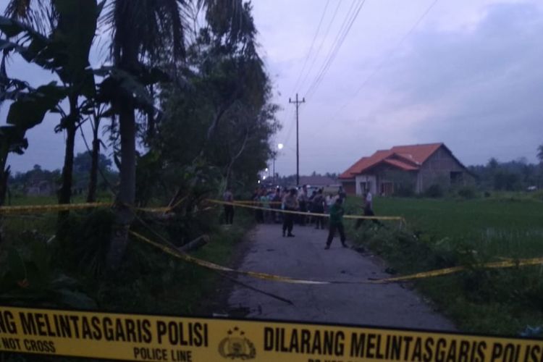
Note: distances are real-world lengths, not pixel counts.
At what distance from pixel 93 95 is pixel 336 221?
11.8m

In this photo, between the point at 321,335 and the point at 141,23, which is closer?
the point at 321,335

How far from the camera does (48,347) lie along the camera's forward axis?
5.30 meters

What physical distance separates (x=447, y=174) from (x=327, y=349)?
7081 cm

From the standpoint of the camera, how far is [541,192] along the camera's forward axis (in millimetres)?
66000

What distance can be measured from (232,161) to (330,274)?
21422 millimetres

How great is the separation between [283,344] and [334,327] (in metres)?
0.35

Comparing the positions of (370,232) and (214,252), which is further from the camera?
(370,232)

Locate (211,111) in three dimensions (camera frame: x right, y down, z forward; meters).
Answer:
(-2.41, -2.76, 29.88)

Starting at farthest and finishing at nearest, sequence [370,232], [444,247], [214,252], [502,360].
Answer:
[370,232] → [214,252] → [444,247] → [502,360]

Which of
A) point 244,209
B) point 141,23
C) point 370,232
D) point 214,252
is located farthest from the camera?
point 244,209

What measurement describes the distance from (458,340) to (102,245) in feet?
24.5

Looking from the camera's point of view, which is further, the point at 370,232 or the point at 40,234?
the point at 370,232

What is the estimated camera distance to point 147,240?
12.0 metres

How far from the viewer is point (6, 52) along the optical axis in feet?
33.8

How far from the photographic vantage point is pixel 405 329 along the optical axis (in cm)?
469

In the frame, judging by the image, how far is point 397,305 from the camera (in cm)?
1174

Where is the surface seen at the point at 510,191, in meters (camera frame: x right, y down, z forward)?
(25.25, 1.11, 79.00)

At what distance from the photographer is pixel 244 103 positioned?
28.2 m

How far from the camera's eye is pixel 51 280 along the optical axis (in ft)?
26.0

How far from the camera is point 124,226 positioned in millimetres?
11453

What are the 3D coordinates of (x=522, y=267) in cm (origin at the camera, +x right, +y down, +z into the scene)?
(405, 140, 1209)

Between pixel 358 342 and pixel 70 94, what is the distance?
6348 millimetres
